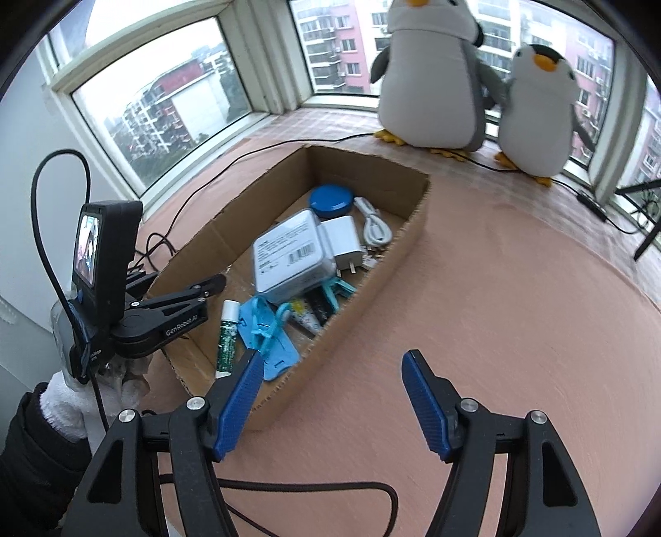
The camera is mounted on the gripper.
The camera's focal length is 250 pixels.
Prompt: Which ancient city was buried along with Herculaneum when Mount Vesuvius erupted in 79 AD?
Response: Pompeii was buried in that eruption.

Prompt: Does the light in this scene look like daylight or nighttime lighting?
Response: Daylight

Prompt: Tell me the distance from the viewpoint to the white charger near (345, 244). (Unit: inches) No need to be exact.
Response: 9

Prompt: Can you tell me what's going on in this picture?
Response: An open cardboard box of small items sits on a pinkish surface by some windows, with two plush penguins behind it, a gloved hand holding a black device at the left and gripper jaws in front.

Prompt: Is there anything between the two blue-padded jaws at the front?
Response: No, the jaws at the front are open and not holding anything.

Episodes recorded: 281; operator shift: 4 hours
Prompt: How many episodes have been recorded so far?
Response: 281 episodes

